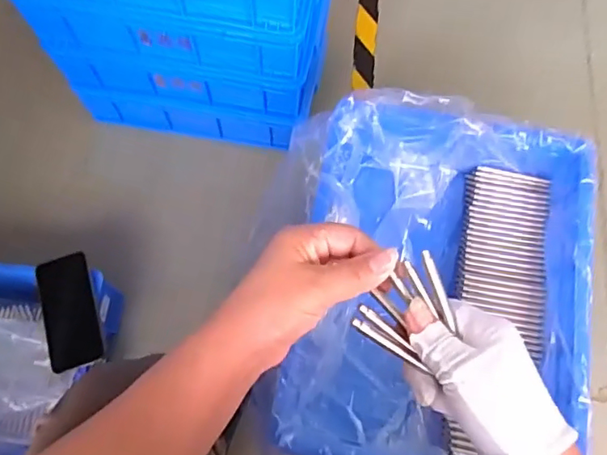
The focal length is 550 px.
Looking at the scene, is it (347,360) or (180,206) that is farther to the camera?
(180,206)

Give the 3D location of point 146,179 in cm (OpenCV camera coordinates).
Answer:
(-28.5, -8.6, 98.2)

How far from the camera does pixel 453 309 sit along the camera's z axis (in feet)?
1.160

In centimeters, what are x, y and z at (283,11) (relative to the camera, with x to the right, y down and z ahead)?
(-2.5, -26.4, 66.8)

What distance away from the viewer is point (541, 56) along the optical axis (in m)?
1.058

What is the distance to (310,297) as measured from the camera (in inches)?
13.22

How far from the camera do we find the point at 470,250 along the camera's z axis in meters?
0.674

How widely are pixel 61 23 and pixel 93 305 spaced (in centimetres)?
39.9

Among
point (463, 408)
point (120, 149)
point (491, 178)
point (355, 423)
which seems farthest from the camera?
point (120, 149)

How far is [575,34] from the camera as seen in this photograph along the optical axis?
1.051 m

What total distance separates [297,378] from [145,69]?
1.778 ft

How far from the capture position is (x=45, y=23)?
2.512ft

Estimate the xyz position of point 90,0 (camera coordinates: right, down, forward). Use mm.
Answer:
(-278, -297, 707)

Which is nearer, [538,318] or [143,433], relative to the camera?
[143,433]

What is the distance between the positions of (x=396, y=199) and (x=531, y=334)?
0.755 feet

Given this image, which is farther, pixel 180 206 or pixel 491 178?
pixel 180 206

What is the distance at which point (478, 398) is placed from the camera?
12.50 inches

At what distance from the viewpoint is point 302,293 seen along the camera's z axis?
33.3 centimetres

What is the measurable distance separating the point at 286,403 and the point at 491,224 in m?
0.340

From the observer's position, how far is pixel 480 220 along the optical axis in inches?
27.16

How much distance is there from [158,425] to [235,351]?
65mm

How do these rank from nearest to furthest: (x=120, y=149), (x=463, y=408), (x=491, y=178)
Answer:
(x=463, y=408), (x=491, y=178), (x=120, y=149)

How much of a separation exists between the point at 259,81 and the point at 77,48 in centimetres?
27.4
